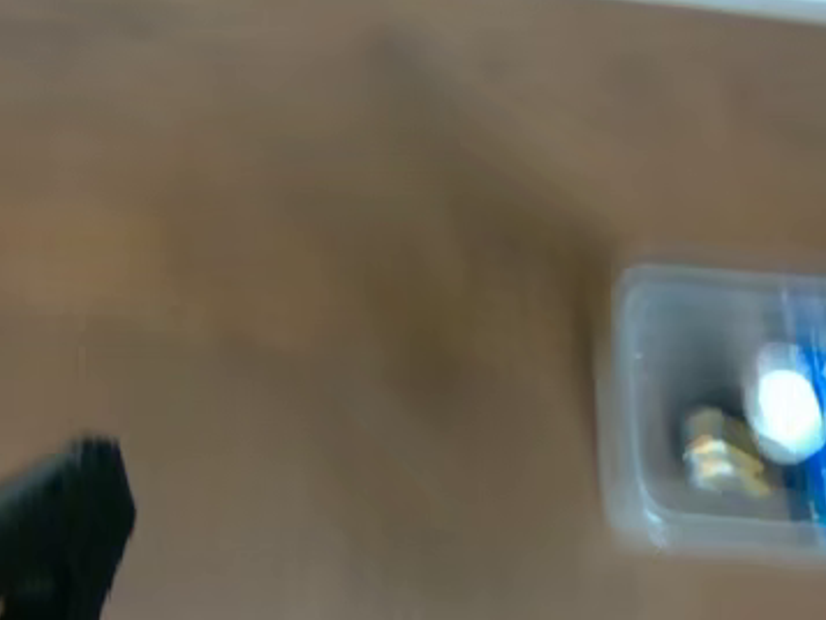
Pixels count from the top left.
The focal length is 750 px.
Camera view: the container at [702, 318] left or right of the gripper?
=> From what I can see, right.
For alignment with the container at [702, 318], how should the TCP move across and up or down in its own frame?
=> Shift 14.4 centimeters to the right and 19.4 centimeters down.
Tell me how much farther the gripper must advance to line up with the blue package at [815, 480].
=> It's 24.3 centimeters.
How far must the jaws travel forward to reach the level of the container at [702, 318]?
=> Around 31.5 centimeters to go.
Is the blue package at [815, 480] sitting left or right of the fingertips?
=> Pretty sure it's right.
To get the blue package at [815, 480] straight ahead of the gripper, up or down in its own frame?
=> Move down.
